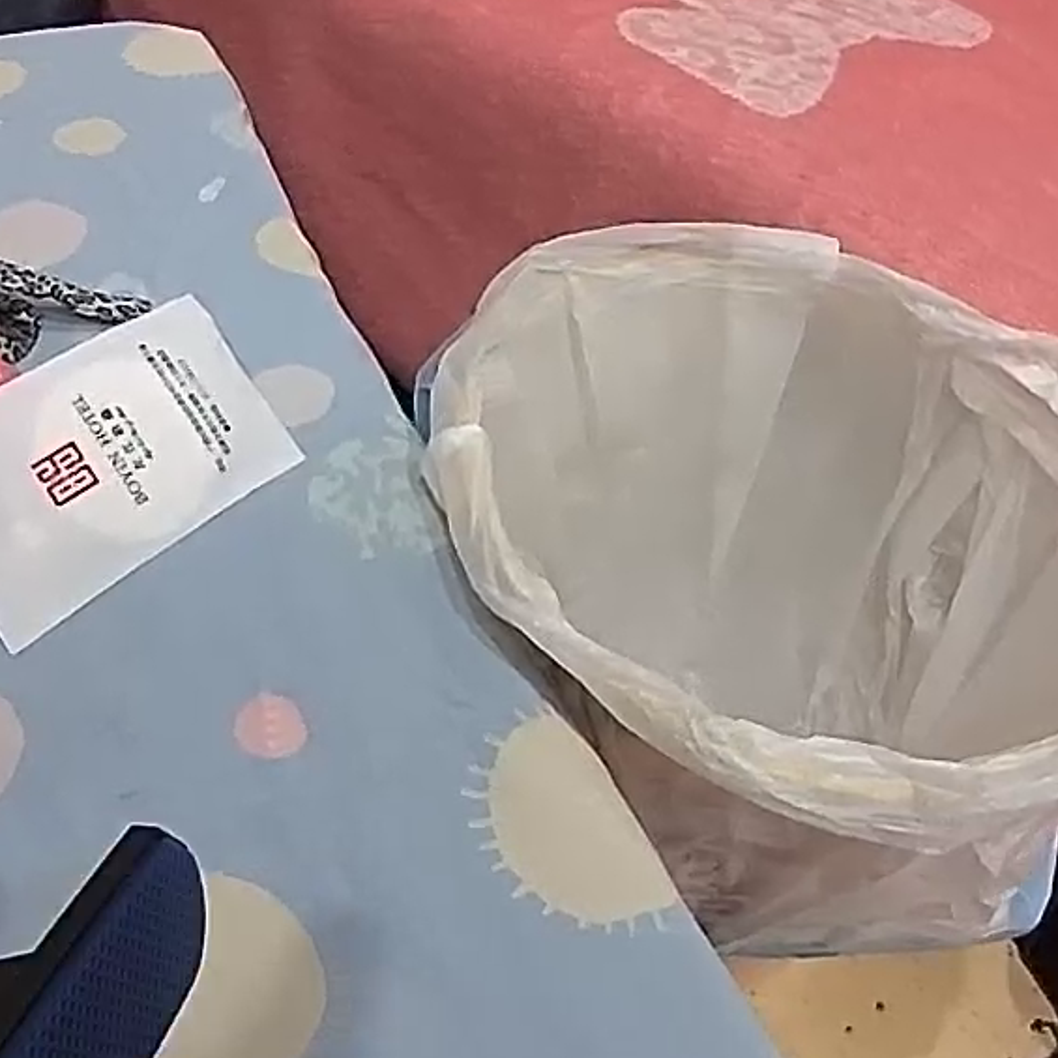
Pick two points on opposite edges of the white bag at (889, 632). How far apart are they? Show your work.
True span ≈ 27.5 cm
Opposite edges: (616, 229), (1049, 868)
Span in pixels = √((1049 − 616)² + (868 − 229)²) = 772 px
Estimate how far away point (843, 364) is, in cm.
45.9
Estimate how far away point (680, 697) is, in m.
0.29
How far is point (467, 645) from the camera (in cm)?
31.1
